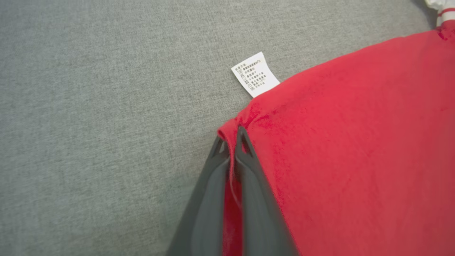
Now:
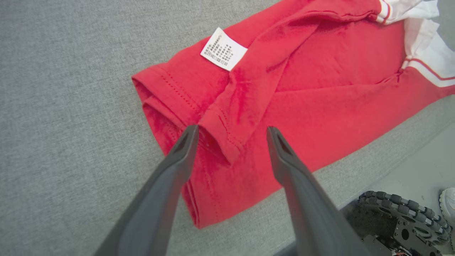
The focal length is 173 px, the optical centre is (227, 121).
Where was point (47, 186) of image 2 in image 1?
out of view
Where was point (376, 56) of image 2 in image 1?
out of view
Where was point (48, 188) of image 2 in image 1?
out of view
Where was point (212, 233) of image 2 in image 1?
out of view
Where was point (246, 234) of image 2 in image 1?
out of view
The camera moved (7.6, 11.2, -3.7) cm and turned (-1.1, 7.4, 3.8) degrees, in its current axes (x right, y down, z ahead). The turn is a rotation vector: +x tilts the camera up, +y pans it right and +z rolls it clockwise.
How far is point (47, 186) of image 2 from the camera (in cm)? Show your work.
Same point in image 1: out of view, so can't triangulate
Depth by eye ≈ 11.1 cm
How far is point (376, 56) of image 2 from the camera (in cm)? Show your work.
Same point in image 1: out of view, so can't triangulate
Depth by eye ≈ 20.2 cm
